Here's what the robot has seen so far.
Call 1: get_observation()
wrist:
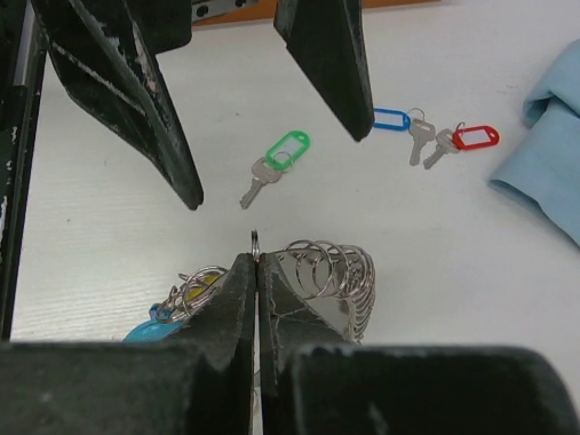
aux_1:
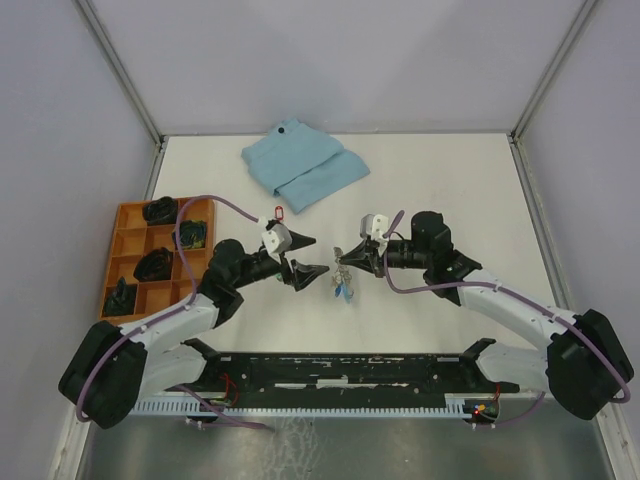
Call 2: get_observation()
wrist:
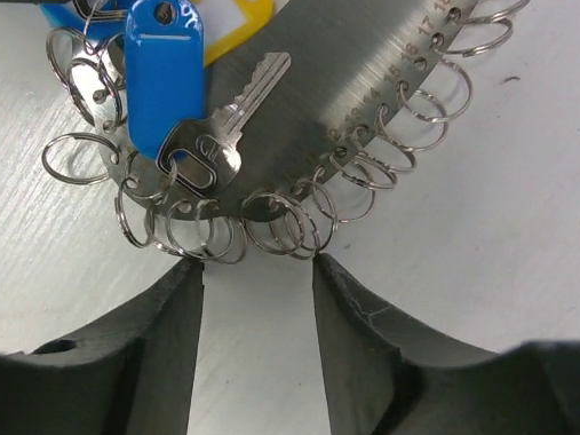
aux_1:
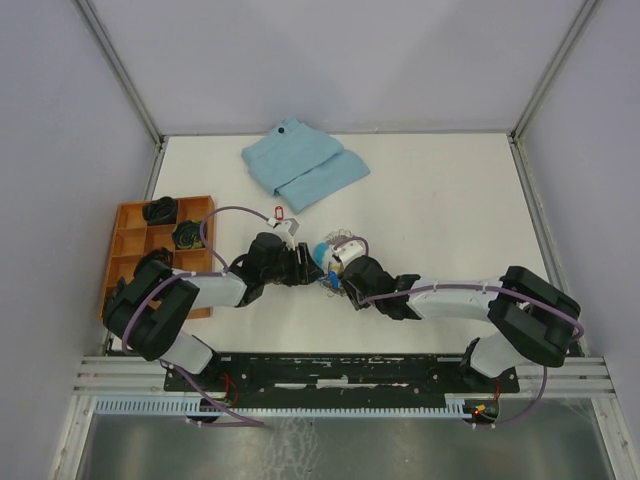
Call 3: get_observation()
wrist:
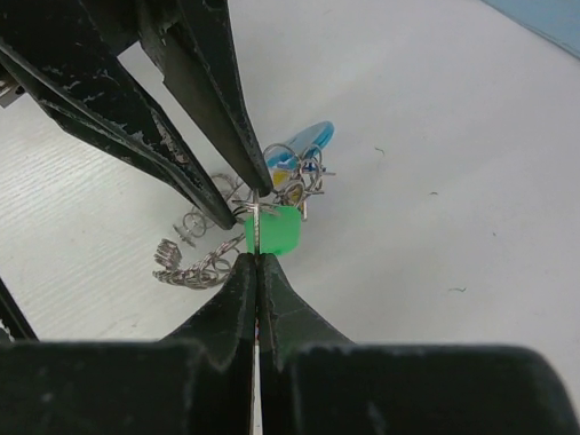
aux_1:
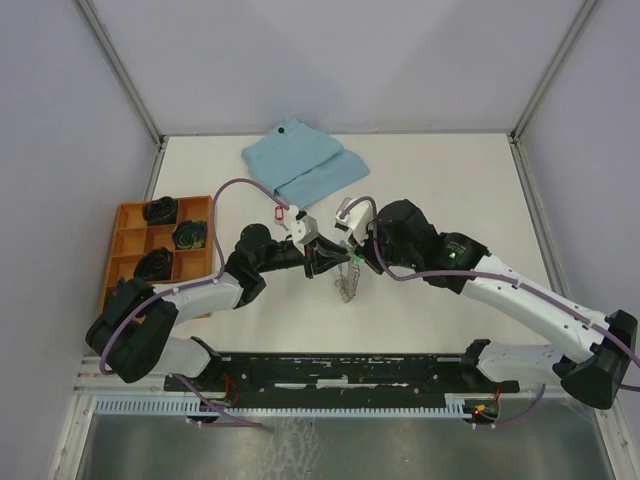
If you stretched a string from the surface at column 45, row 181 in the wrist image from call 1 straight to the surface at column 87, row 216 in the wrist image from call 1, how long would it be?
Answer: 5.0 centimetres
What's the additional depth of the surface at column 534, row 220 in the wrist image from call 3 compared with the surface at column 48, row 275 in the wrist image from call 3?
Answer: 8.0 centimetres
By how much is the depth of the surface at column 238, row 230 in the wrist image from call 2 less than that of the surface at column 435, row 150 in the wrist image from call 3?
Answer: 23.6 centimetres
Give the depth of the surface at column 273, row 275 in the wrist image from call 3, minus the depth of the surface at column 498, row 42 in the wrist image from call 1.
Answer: -37.0 centimetres
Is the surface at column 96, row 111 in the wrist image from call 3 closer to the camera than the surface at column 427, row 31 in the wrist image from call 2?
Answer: Yes
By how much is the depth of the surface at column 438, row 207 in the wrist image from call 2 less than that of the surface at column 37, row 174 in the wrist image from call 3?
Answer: 16.5 centimetres
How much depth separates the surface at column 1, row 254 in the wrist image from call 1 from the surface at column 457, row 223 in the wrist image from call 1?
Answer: 6.3 centimetres
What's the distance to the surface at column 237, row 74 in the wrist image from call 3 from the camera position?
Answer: 13.9 centimetres
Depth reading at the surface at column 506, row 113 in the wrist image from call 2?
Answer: 15.3 centimetres
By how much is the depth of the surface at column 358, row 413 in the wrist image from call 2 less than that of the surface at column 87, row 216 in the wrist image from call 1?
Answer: 26.0 centimetres
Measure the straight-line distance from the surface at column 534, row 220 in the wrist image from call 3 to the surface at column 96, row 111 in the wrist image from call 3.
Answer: 39.4 centimetres
